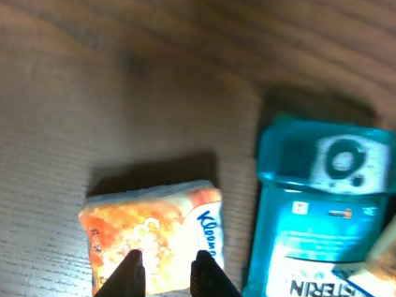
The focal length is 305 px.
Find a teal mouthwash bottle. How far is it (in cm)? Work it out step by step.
Pixel: (328, 225)
Opposite edges: (257, 218), (379, 235)
Apparent size = √((379 - 257)² + (235 - 218)²) = 123 px
Real size ≈ 6.3 cm
Distance = focal length × real size / apparent size = 305 × 6.3 / 123 = 15.6 cm
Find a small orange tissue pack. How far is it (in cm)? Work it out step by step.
Pixel: (150, 230)
Opposite edges: (89, 251), (222, 229)
Apparent size = √((222 - 89)² + (251 - 229)²) = 135 px
Real size ≈ 6.7 cm
Distance = focal length × real size / apparent size = 305 × 6.7 / 135 = 15.1 cm
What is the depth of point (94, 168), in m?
0.169
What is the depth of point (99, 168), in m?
0.169
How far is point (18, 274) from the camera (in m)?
0.173
